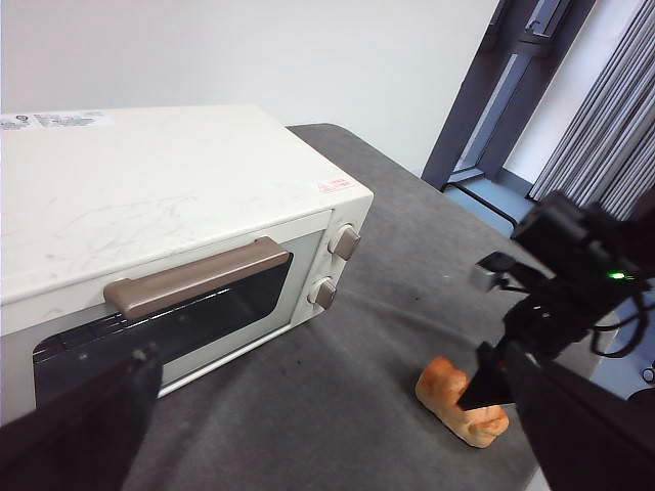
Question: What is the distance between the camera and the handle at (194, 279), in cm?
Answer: 31.5 centimeters

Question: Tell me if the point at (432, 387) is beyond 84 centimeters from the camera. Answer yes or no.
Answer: no

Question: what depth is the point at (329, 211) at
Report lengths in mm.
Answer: 434 millimeters

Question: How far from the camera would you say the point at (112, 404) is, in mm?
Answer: 97 millimeters

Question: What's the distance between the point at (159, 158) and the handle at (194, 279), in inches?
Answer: 5.5 inches

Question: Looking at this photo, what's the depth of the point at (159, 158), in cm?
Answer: 39.7 centimeters

